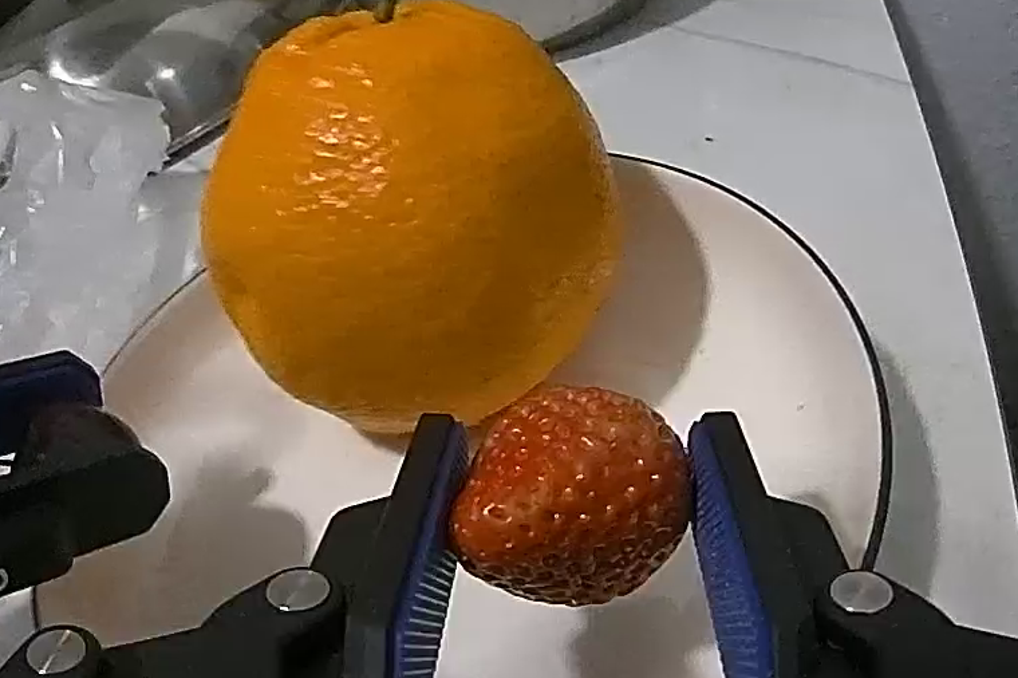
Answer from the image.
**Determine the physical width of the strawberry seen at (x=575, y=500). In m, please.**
That'd be about 0.030 m.

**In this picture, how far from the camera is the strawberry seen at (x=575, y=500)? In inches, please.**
That's 3.9 in.

